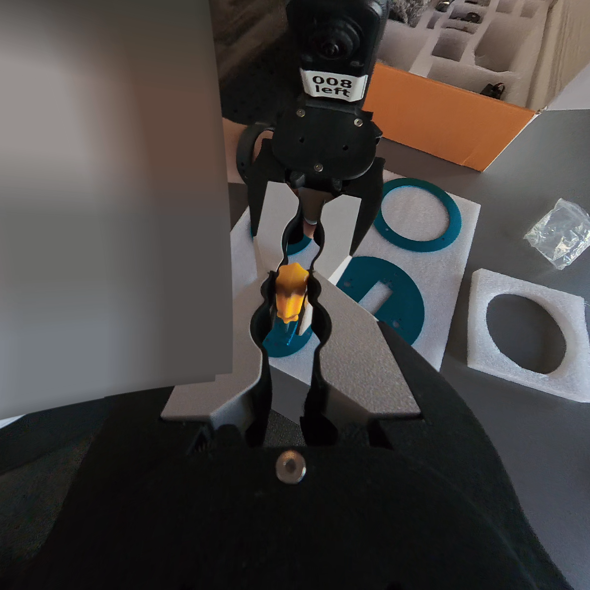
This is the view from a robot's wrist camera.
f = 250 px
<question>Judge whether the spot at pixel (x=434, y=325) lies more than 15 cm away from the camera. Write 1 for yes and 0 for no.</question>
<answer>1</answer>
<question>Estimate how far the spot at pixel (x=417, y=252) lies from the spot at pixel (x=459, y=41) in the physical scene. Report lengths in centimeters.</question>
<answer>Approximately 34.9 cm.</answer>
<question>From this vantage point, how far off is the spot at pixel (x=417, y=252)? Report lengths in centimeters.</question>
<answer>Approximately 30.8 cm.</answer>
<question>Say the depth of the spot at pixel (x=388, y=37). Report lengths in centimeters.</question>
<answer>Approximately 39.0 cm.</answer>
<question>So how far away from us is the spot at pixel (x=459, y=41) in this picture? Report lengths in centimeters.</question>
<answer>Approximately 37.3 cm.</answer>
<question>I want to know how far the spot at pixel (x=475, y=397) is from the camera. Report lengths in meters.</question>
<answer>Approximately 0.251 m.</answer>
